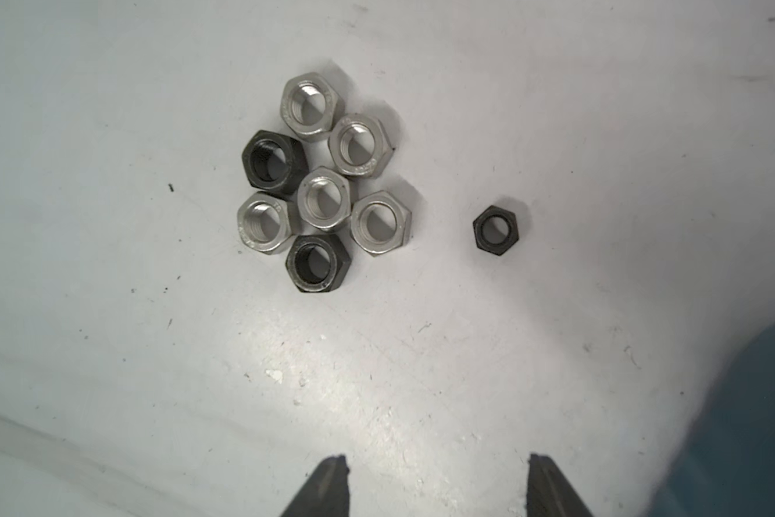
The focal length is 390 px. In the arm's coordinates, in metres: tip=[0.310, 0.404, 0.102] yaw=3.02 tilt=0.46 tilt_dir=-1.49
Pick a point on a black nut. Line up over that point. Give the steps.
Black nut: at (275, 174)
Spot straight below the gripper: (462, 375)
Gap right in the image ≈ -0.086 m
Gap up in the image ≈ 0.083 m
Image right, in the arm's axes = (cos(yaw), sin(yaw)) = (cos(3.02), sin(3.02)) = (-0.993, 0.121)
Image up, in the arm's axes = (-sin(yaw), cos(yaw)) = (-0.121, -0.993)
Move = gap right × image right + gap up × image up = -0.086 × (-0.993, 0.121) + 0.083 × (-0.121, -0.993) = (0.075, -0.093) m
Target = tip + move = (0.310, 0.404) + (0.075, -0.093) = (0.385, 0.311) m
Distance to move = √(0.075² + (-0.093)²) = 0.119 m
Already lined up (within 0.02 m)? 0.119 ≥ 0.02, so no
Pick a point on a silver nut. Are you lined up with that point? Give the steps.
Silver nut: at (376, 245)
Spot straight below the gripper: (462, 375)
Gap right in the image ≈ -0.037 m
Gap up in the image ≈ 0.054 m
Image right, in the arm's axes = (cos(yaw), sin(yaw)) = (cos(3.02), sin(3.02)) = (-0.993, 0.121)
Image up, in the arm's axes = (-sin(yaw), cos(yaw)) = (-0.121, -0.993)
Move = gap right × image right + gap up × image up = -0.037 × (-0.993, 0.121) + 0.054 × (-0.121, -0.993) = (0.030, -0.058) m
Target = tip + move = (0.310, 0.404) + (0.030, -0.058) = (0.340, 0.346) m
Distance to move = √(0.030² + (-0.058)²) = 0.065 m
Lined up (within 0.02 m)? 0.065 ≥ 0.02, so no
